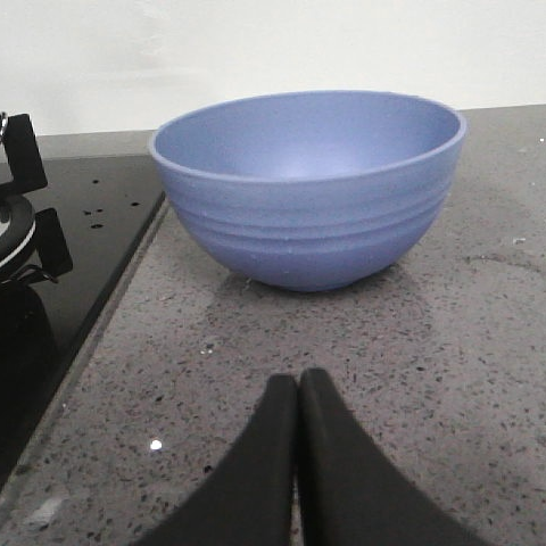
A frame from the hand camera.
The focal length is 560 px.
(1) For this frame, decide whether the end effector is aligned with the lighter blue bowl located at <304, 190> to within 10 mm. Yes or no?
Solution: No
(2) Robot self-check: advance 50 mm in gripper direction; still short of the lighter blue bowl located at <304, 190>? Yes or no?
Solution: Yes
